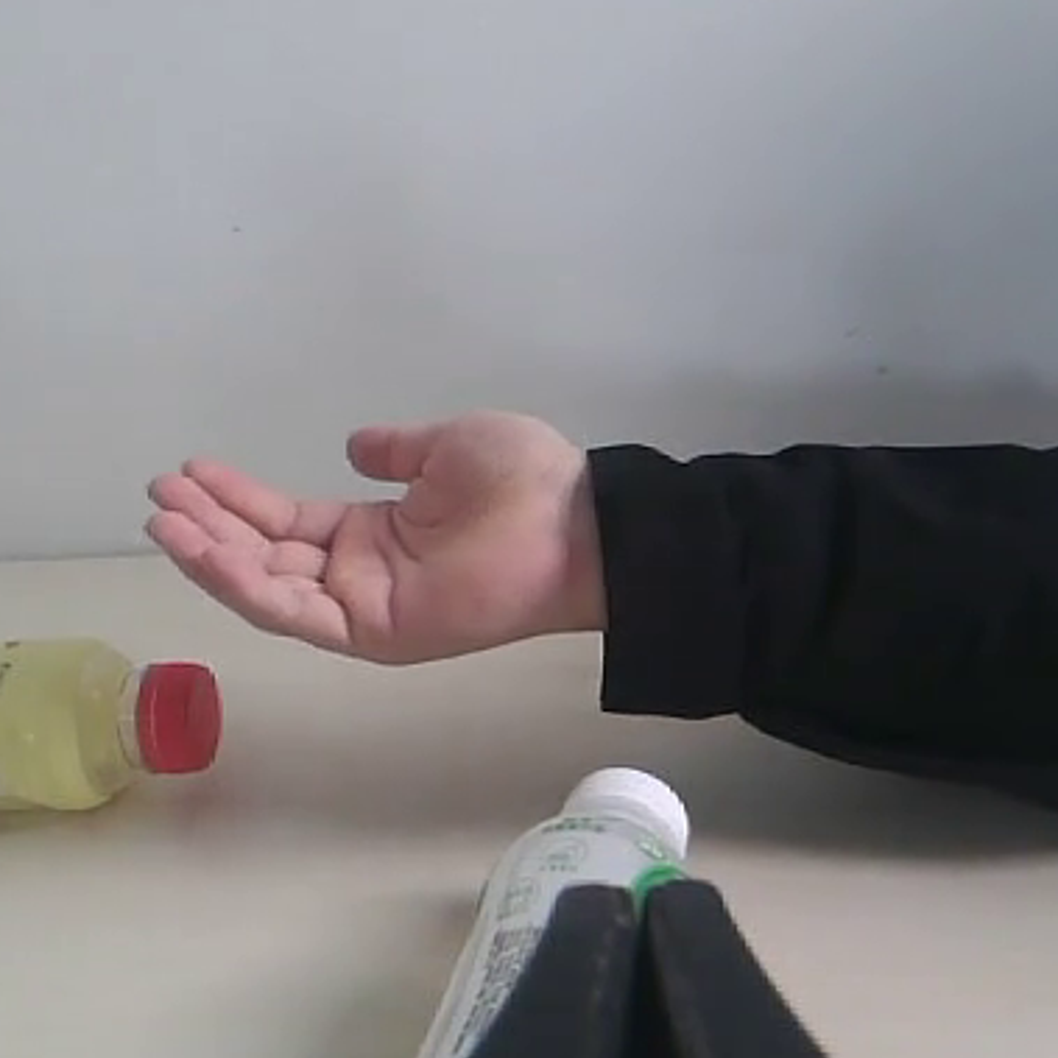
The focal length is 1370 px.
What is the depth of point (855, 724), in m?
0.414
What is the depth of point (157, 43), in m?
0.601
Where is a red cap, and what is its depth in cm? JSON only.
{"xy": [182, 699], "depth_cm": 49.7}
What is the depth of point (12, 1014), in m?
0.421
